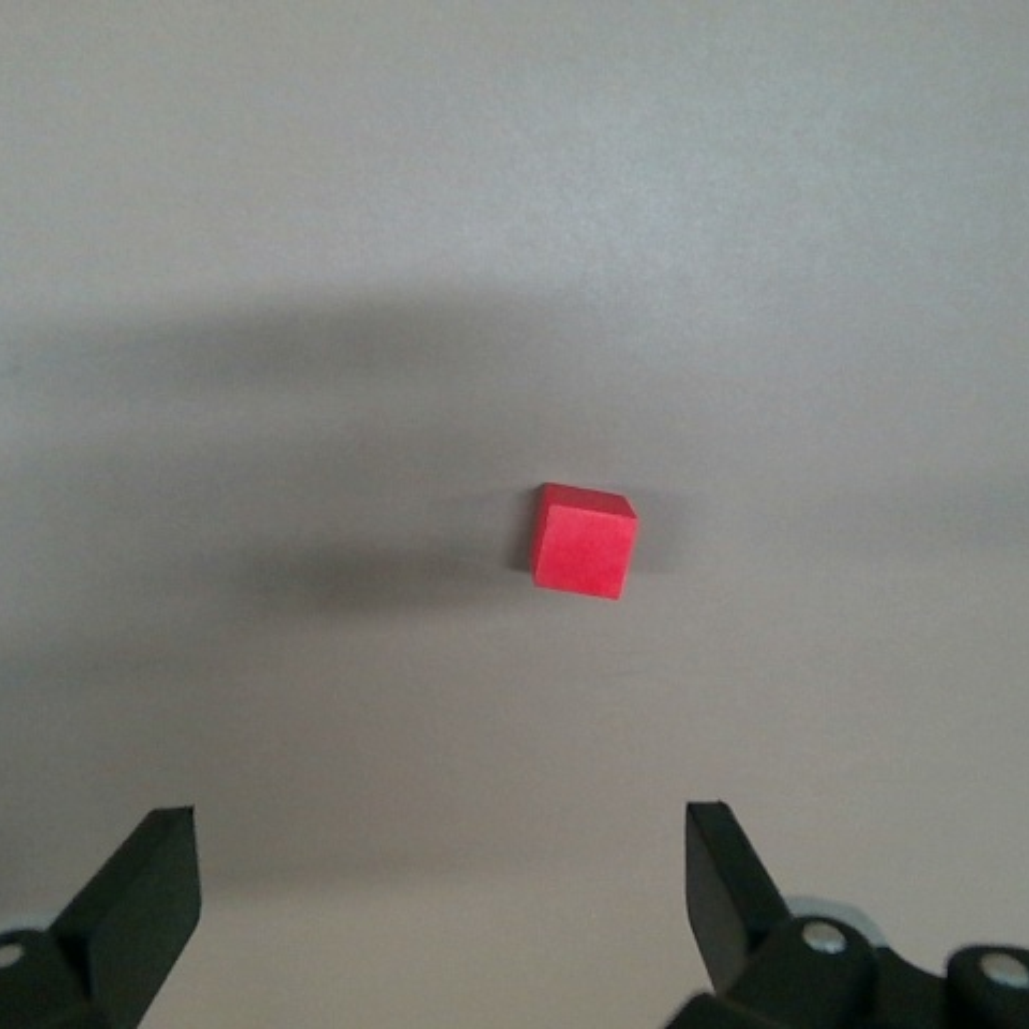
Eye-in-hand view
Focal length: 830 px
| camera-to-red cube @ x=586, y=526 distance | 13 inches. |
